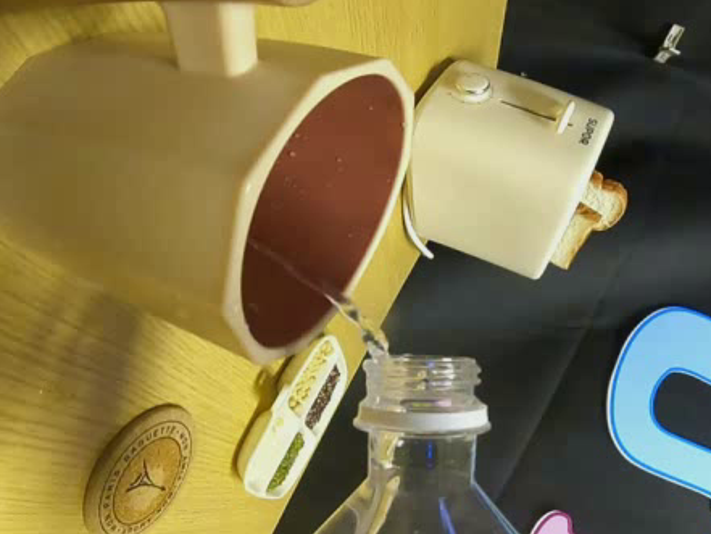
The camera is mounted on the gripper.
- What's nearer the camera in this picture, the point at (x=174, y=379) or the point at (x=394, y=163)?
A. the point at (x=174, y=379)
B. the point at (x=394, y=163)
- B. the point at (x=394, y=163)
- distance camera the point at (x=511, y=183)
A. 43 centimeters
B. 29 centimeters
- A. 43 centimeters
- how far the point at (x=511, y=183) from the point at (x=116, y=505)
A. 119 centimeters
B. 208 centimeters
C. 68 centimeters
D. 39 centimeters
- D. 39 centimeters
